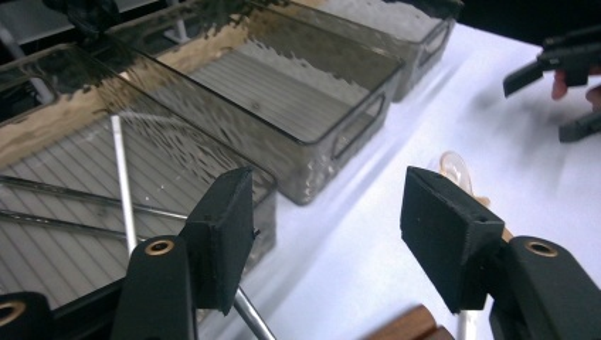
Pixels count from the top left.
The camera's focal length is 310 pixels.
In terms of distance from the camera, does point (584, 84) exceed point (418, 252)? Yep
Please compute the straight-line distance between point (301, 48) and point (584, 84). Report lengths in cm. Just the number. 30.3
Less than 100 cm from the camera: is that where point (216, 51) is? Yep
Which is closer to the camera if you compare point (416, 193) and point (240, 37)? point (416, 193)
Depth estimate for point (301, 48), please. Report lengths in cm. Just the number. 35.9
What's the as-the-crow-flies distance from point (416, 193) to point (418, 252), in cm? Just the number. 1.7
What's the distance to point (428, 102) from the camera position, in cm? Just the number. 37.5
